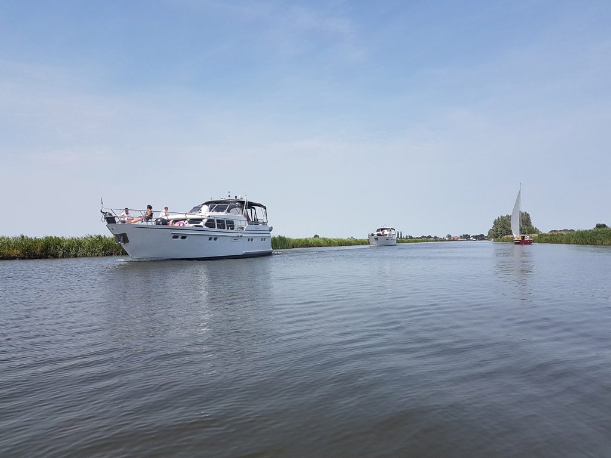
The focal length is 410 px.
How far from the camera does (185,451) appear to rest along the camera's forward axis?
3830 mm

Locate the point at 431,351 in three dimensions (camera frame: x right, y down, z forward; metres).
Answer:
(2.17, 2.12, 7.05)

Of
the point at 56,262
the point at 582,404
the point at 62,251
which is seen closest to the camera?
the point at 582,404

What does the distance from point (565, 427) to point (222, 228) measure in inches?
1397

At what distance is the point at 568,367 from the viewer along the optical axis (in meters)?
6.13

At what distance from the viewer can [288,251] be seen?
63438 mm

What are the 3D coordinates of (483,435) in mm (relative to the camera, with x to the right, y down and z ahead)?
(1745, 2033, 4012)

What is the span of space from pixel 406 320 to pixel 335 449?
6386 millimetres

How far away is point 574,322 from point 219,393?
8439 millimetres

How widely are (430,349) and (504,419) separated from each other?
9.22 ft

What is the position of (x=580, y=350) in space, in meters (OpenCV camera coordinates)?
(4.72, 2.09, 7.00)

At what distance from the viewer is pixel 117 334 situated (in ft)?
29.0

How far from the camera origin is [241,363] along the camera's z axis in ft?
21.5

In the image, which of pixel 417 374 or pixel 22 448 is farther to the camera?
pixel 417 374

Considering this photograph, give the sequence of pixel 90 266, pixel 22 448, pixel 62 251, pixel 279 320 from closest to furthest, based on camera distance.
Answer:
pixel 22 448 → pixel 279 320 → pixel 90 266 → pixel 62 251

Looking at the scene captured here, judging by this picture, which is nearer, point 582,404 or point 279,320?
point 582,404

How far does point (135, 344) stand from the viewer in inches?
311

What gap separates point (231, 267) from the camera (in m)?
29.2

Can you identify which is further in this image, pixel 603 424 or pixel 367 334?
pixel 367 334

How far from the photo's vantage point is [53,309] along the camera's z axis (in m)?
12.0

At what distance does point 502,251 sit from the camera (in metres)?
54.5

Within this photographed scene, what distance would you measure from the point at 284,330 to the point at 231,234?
3103 cm

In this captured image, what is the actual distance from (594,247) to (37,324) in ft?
203
